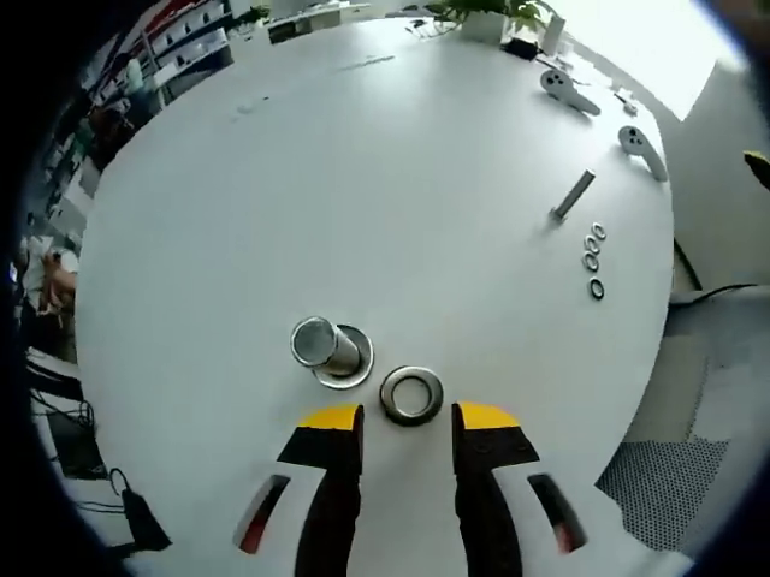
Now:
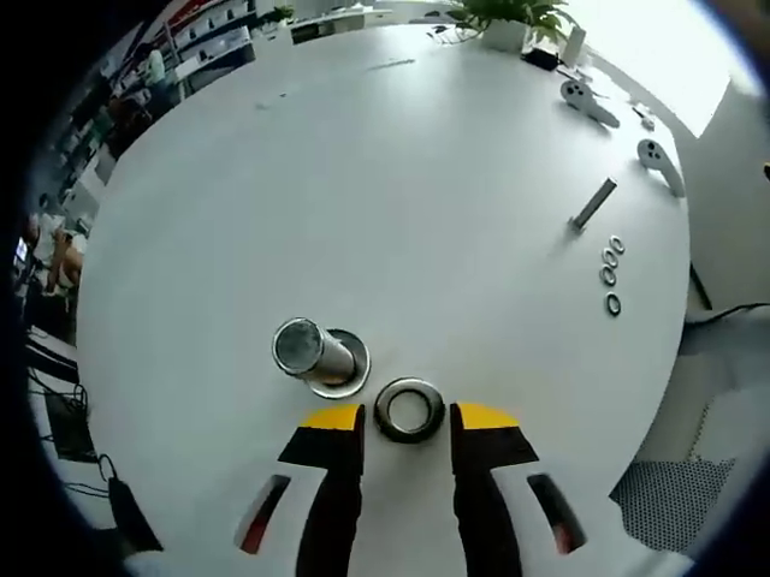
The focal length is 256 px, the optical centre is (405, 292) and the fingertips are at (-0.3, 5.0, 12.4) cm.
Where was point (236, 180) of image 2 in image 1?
[225, 184]
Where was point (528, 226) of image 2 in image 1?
[512, 217]
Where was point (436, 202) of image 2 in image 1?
[423, 198]
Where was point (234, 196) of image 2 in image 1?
[225, 199]
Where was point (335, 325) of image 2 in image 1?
[339, 321]
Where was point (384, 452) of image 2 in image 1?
[386, 440]
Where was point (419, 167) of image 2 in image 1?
[405, 164]
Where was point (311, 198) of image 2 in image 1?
[302, 199]
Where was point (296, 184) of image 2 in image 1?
[287, 186]
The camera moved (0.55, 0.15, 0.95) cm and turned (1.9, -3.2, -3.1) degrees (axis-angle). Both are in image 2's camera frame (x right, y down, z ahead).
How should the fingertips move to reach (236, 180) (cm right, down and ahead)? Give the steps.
In image 1: (225, 184)
Lens distortion: too large to triangulate
Estimated depth: about 19.2 cm
Right of the camera: about -16.5 cm
Down from the camera: about -11.0 cm
From the fingertips = (right, down, depth) - fingertips = (-16.5, -11.0, 19.2) - (-0.3, 5.0, 12.4) = (-16.2, -16.0, 6.8) cm
Is that point where the fingertips would close? no
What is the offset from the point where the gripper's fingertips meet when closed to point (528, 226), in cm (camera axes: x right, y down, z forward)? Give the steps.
In image 1: (512, 217)
Lens distortion: too large to triangulate
Estimated depth: about 17.5 cm
Right of the camera: about 9.5 cm
Down from the camera: about -5.1 cm
From the fingertips = (right, down, depth) - fingertips = (9.5, -5.1, 17.5) - (-0.3, 5.0, 12.4) = (9.8, -10.1, 5.1) cm
Is that point where the fingertips would close? no
